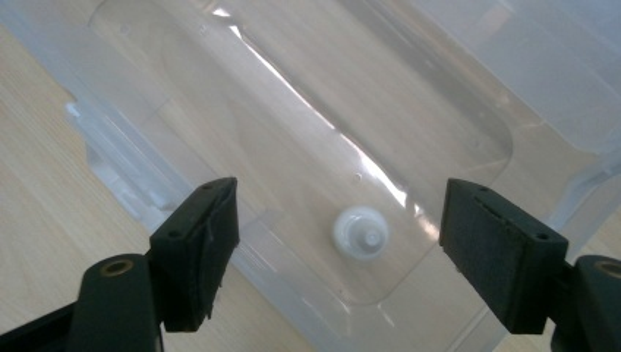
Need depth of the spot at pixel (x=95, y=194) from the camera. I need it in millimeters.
Somewhere near 232 millimeters.
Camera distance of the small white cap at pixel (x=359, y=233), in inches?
9.0 inches, roughly.
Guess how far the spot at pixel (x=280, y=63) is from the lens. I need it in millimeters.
It's 244 millimeters away.
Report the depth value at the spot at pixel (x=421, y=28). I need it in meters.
I'd say 0.247 meters.
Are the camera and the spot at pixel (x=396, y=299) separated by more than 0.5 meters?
No.
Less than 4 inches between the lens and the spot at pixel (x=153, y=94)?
No.
